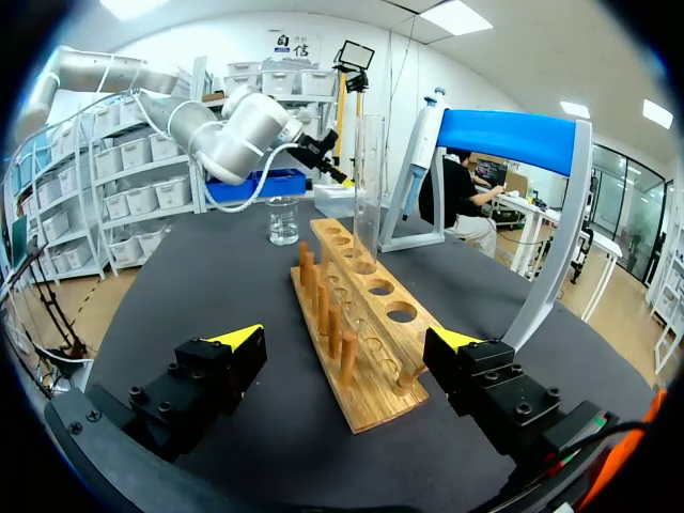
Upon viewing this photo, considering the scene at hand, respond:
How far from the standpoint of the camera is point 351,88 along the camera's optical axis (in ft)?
5.787

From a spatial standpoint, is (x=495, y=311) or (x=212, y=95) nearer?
(x=495, y=311)

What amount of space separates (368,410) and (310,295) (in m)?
0.143

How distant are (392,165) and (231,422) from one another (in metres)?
2.818

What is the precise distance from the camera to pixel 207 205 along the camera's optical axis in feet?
5.107

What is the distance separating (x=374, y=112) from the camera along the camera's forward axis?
223.2cm

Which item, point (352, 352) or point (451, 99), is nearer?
point (352, 352)

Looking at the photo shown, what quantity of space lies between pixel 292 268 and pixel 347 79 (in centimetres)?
215.4

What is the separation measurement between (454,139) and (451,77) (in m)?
3.456

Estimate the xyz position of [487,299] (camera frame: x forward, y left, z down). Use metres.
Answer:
(0.285, -0.212, 0.075)

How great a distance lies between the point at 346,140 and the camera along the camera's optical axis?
2235 mm

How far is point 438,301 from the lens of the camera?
28.6 centimetres

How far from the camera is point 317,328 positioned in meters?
0.220

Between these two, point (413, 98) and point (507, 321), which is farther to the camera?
point (413, 98)

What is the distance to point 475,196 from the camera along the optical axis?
1.441 m

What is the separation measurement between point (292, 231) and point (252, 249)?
0.085 metres

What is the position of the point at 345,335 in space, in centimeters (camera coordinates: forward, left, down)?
(13.8, 0.1, 5.5)

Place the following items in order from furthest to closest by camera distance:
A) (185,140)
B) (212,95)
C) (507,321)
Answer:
(212,95) → (185,140) → (507,321)

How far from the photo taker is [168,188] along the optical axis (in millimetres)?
1344

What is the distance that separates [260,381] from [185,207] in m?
1.858

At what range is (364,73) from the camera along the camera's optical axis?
1.515 metres

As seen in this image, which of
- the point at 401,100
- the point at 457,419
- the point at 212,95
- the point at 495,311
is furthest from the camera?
the point at 401,100

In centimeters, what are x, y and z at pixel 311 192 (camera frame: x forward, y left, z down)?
(188.9, 30.2, -49.1)
